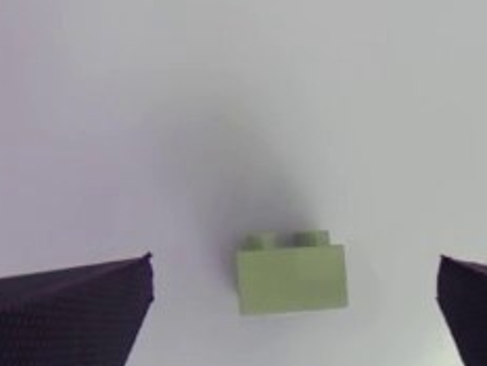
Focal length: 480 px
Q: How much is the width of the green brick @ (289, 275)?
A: 1.9 centimetres
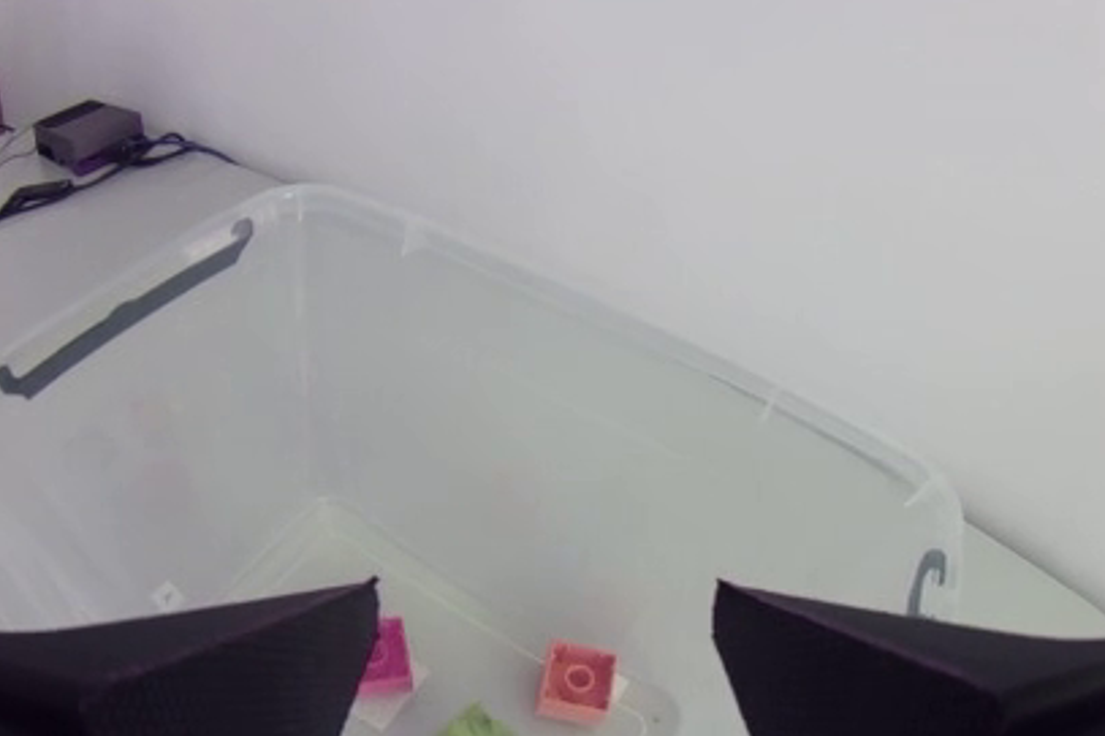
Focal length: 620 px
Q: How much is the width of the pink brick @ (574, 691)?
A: 3.3 centimetres
